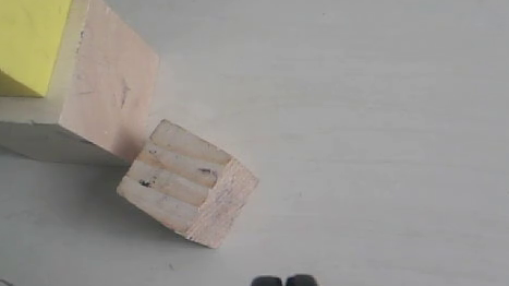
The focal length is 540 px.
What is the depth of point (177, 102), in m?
0.36
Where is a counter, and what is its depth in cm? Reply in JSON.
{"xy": [453, 145], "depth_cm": 30.2}
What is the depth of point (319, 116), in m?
0.33
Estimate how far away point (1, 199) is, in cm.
37.9
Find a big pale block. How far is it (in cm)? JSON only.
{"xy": [95, 79], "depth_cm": 30.6}
